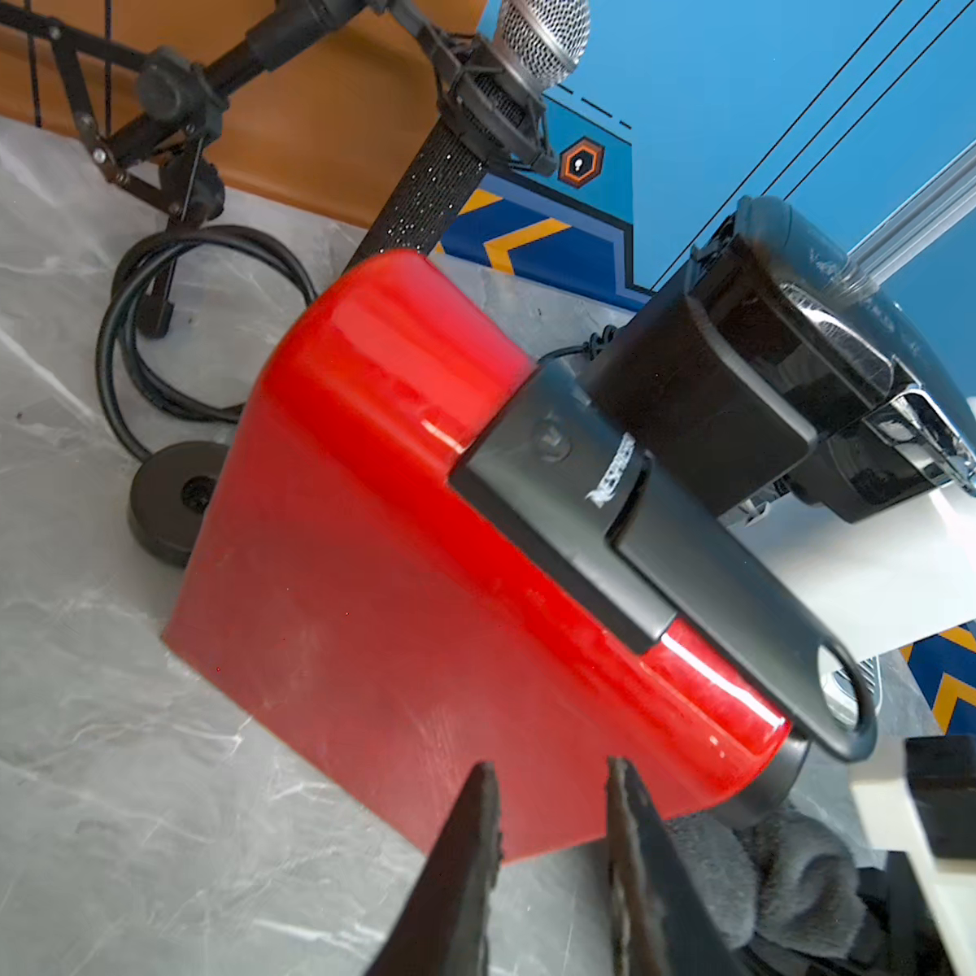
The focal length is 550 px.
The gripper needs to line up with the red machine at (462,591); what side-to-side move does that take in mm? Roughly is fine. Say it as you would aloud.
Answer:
twenty-eight millimetres to the left
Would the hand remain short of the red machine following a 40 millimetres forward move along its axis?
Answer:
yes
